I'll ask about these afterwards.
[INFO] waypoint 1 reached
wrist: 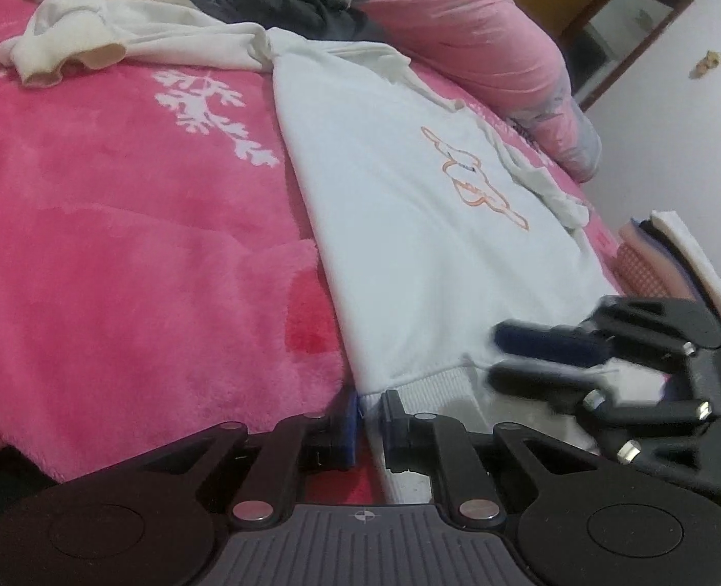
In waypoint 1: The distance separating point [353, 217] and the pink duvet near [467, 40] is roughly 69.6 cm.
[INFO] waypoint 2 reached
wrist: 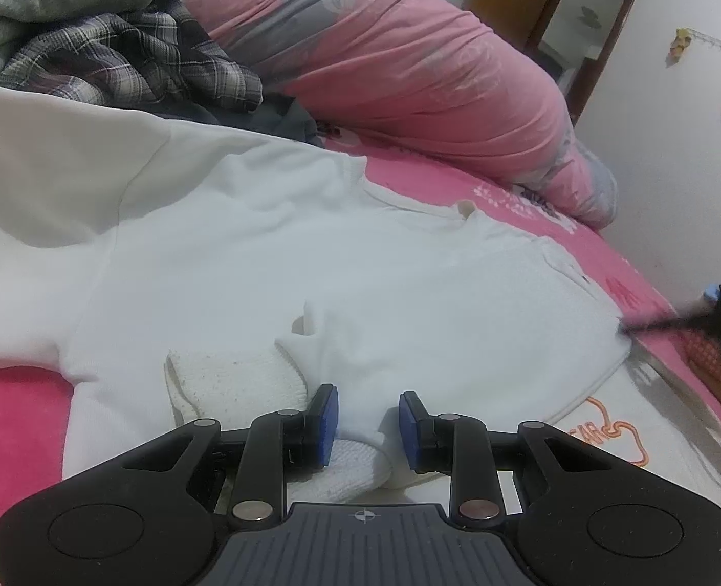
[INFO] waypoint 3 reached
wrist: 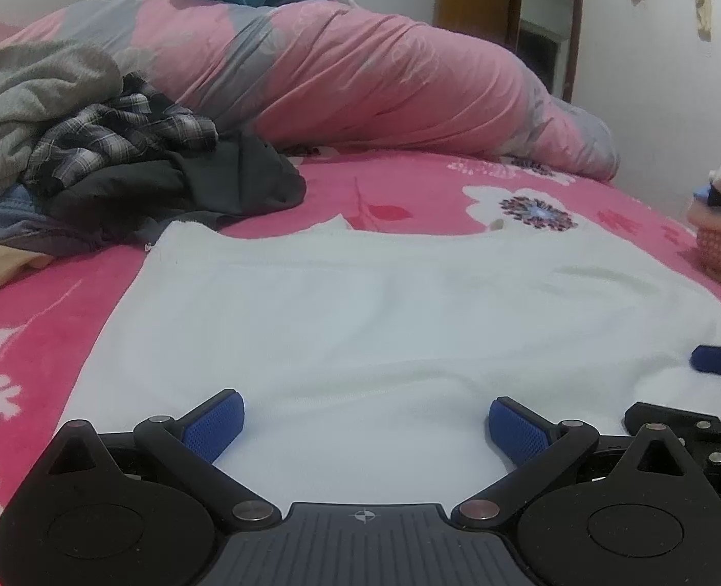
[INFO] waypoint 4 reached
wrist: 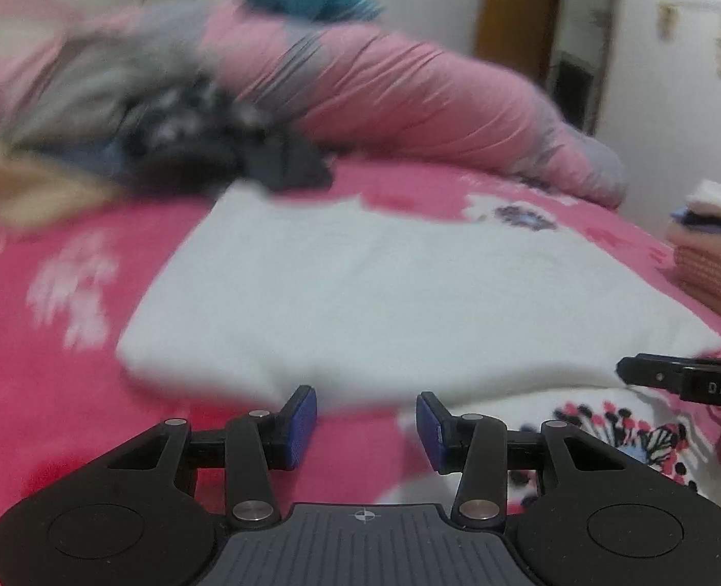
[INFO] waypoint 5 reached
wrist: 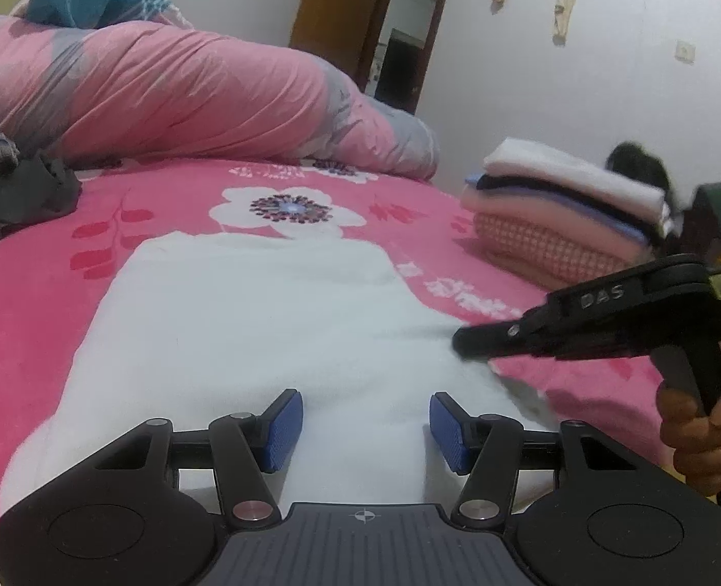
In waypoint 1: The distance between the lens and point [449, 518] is 6.0 cm.
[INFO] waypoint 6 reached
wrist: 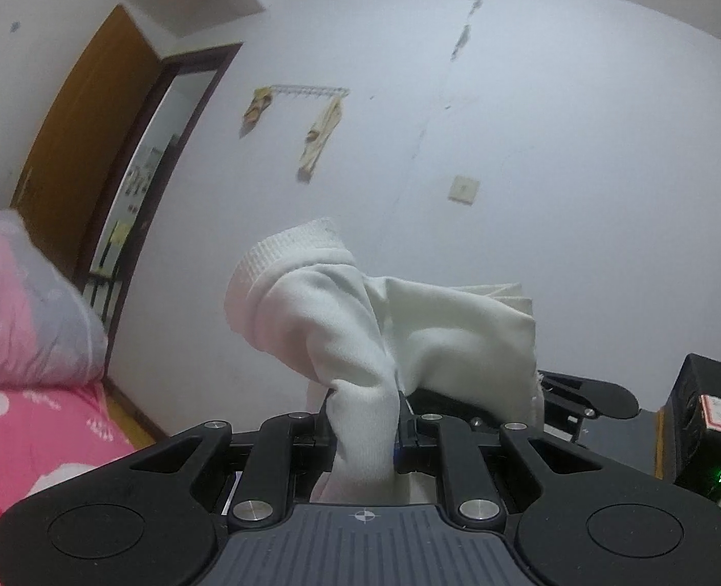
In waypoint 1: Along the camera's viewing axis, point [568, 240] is 49.0 cm out.
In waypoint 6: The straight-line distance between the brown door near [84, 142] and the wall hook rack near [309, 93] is 138.9 cm.
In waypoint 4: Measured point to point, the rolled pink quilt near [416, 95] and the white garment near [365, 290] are 57.0 cm apart.
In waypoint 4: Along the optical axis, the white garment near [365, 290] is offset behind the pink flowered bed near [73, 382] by 9.9 cm.
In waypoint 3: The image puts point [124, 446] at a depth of 7.7 cm.
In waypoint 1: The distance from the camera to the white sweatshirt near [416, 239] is 22.9 cm.
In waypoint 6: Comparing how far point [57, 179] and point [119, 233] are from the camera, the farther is point [119, 233].
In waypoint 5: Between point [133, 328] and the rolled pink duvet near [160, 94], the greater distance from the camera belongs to the rolled pink duvet near [160, 94].
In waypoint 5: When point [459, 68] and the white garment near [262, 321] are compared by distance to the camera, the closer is the white garment near [262, 321].
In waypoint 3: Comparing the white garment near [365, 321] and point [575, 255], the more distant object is point [575, 255].
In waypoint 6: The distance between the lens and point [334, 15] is 155.2 cm.
